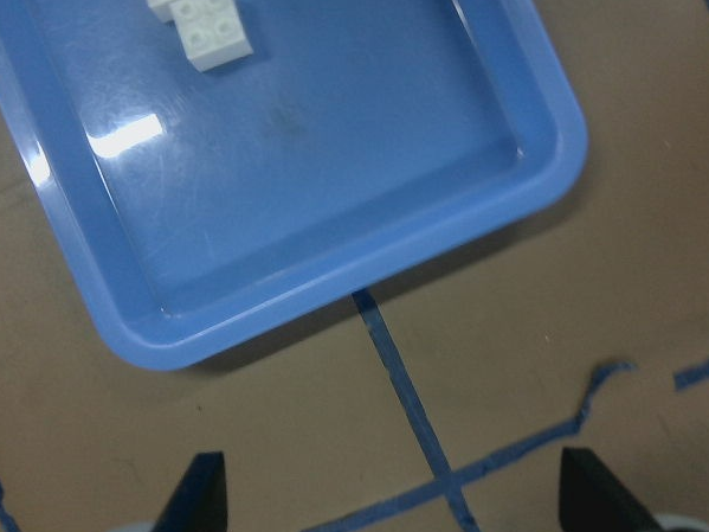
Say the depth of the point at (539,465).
30.2 centimetres.
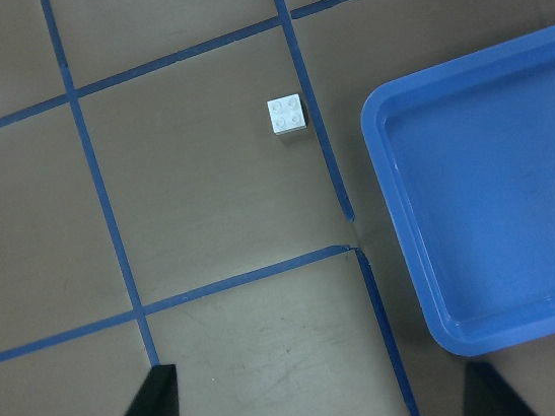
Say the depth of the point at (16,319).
50.7 centimetres.
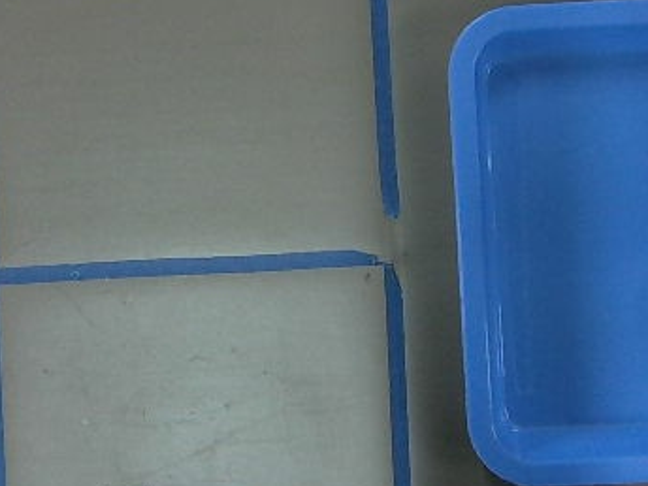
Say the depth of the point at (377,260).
51.7 centimetres.
